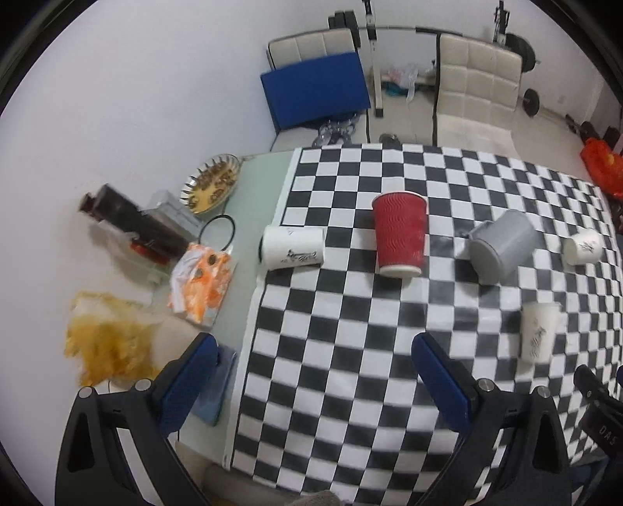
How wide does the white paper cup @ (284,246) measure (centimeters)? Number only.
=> 6.2
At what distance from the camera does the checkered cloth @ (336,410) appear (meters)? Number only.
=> 0.309
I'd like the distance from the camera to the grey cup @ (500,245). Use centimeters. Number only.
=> 25.7
